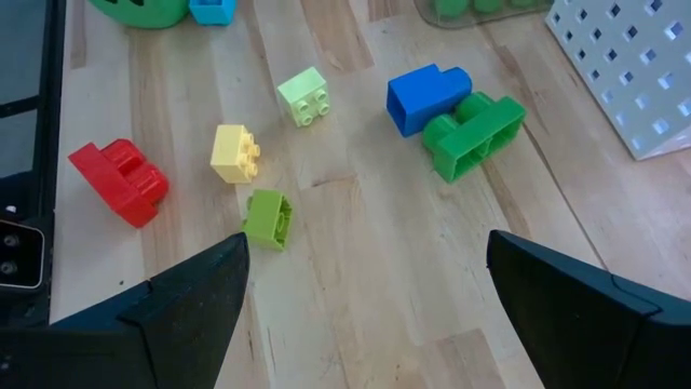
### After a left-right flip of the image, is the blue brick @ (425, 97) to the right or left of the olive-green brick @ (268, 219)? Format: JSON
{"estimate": "left"}

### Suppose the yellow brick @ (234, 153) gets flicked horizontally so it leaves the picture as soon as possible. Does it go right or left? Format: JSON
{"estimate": "left"}

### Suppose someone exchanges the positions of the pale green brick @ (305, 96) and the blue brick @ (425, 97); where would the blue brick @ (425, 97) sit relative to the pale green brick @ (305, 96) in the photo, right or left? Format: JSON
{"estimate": "left"}

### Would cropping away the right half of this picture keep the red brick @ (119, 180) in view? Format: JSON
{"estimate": "yes"}

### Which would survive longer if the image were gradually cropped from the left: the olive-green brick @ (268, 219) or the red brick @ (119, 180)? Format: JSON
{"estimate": "the olive-green brick"}

